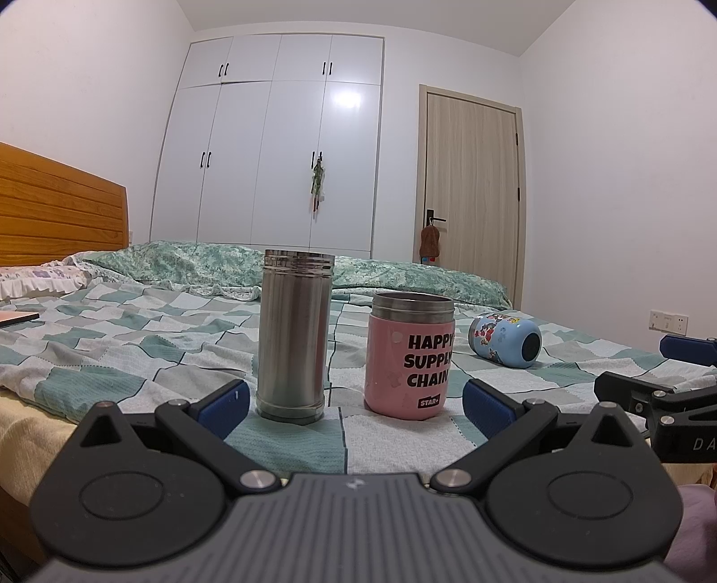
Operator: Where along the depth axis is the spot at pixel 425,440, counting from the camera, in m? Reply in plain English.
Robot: From the lens, the spot at pixel 425,440 is about 0.245 m away.
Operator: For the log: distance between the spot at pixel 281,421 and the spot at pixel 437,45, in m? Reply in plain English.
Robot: The straight-line distance between the spot at pixel 281,421 and the spot at pixel 437,45 is 3.105 m.
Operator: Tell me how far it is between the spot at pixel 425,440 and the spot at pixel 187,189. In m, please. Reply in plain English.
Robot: The estimated distance from the spot at pixel 187,189 to the spot at pixel 425,440 is 2.573 m.
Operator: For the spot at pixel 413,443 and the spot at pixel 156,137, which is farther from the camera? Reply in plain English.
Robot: When the spot at pixel 413,443 and the spot at pixel 156,137 are compared by camera distance, the farther is the spot at pixel 156,137.
